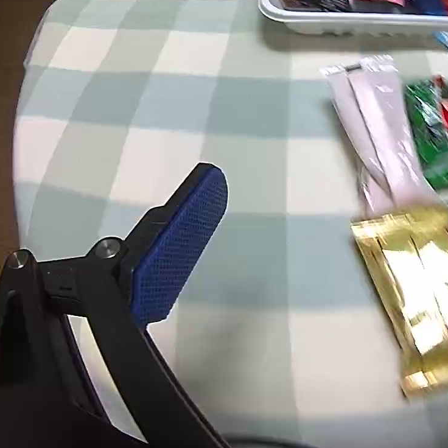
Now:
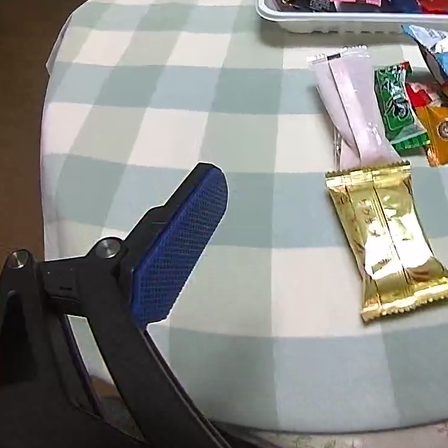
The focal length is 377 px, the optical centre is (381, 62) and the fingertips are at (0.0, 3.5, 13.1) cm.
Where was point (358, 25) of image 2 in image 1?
[377, 27]
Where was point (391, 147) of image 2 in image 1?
[427, 184]
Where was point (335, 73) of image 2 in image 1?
[357, 89]
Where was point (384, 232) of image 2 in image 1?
[427, 292]
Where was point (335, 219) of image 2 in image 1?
[363, 273]
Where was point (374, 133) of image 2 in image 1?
[407, 166]
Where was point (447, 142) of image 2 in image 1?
out of view
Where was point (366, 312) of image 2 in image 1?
[408, 386]
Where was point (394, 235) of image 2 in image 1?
[438, 295]
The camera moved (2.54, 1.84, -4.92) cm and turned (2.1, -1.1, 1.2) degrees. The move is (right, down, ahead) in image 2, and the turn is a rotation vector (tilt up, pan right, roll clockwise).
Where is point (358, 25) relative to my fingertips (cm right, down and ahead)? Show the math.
In image 1: (377, 27)
Lens distortion: small
With the camera's turn undone = (377, 27) rotated by (-2.1, 1.1, -1.2) degrees = (384, 41)
Parallax in x = 384 - 358 = 26 px
Pixels from centre = 384 - 381 = 3 px
Depth = (focal length * move right - pixels from centre * move ahead) / parallax = (377 * 2.54 - 3 * (-4.92)) / 26 = (957.58 - (-14.76)) / 26 = 972.34 / 26 = 37.4 cm
Right of the camera = (x - centre x) * depth / focal length = (358 - 381) * 37.4 / 377 = -2.3 cm
Down from the camera = (y - centre y) * depth / focal length = (25 - 62) * 37.4 / 377 = -3.7 cm
From the fingertips = (right, down, depth) - fingertips = (-2.3, -3.7, 37.4) - (0.0, 3.5, 13.1) = (-2.3, -7.2, 24.3) cm
Would the fingertips close on that exact spot? no
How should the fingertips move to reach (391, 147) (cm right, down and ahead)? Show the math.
In image 1: (427, 184)
Lens distortion: small
With the camera's turn undone = (427, 184) rotated by (-2.1, 1.1, -1.2) degrees = (438, 199)
Parallax in y = 199 - 147 = 52 px
Pixels from centre = 199 - 62 = 137 px
Depth = (focal length * move down - pixels from centre * move ahead) / parallax = (377 * 1.84 - 137 * (-4.92)) / 52 = (693.68 - (-674.04)) / 52 = 1367.72 / 52 = 26.3 cm
Right of the camera: about 0.7 cm
Down from the camera: about 6.1 cm
From the fingertips = (right, down, depth) - fingertips = (0.7, 6.1, 26.3) - (0.0, 3.5, 13.1) = (0.7, 2.6, 13.2) cm
Would the fingertips close on that exact spot? no
